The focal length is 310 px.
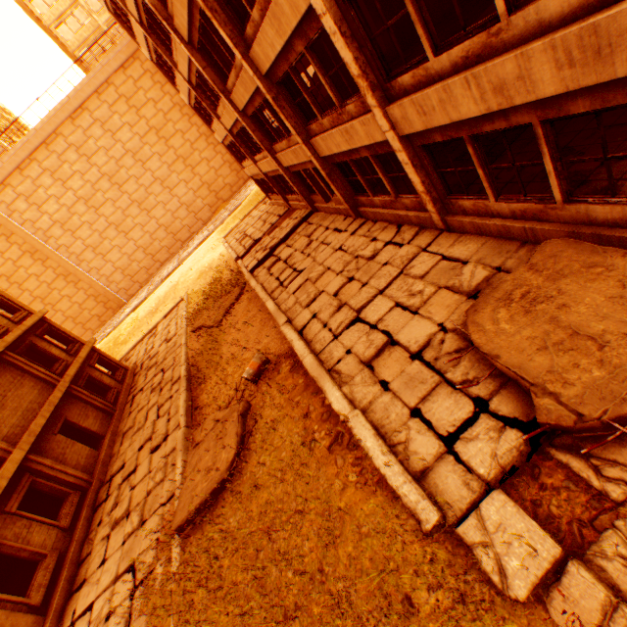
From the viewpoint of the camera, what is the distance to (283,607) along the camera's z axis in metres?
4.76

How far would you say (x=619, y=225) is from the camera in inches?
195

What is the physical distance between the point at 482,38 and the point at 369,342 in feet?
18.1

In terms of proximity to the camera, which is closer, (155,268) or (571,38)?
(571,38)

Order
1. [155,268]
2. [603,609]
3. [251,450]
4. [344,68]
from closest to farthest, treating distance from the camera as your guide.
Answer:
[603,609]
[251,450]
[344,68]
[155,268]

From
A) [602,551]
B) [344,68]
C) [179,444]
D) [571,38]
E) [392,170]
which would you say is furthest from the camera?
[344,68]

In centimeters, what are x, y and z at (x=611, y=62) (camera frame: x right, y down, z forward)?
(329, -277, 345)

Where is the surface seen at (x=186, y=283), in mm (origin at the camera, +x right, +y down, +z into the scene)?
(-11515, -2712, 28453)

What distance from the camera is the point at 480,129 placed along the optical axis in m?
5.55

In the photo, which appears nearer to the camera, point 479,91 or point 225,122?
point 479,91

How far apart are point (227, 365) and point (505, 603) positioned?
11.0 m

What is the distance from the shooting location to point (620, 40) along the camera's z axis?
129 inches

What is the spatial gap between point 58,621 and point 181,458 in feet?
17.0

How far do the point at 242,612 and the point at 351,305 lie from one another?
674 centimetres

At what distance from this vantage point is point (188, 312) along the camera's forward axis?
21.9 metres

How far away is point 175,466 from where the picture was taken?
33.2 ft

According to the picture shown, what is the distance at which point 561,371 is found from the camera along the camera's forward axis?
13.4 ft

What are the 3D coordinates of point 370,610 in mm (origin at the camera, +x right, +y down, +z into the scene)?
(750, 3890, 4102)

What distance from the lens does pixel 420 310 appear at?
282 inches

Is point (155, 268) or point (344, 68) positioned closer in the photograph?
point (344, 68)

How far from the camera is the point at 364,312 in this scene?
8438mm

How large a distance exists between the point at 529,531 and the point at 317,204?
1555 centimetres

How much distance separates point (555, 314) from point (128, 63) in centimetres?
4769
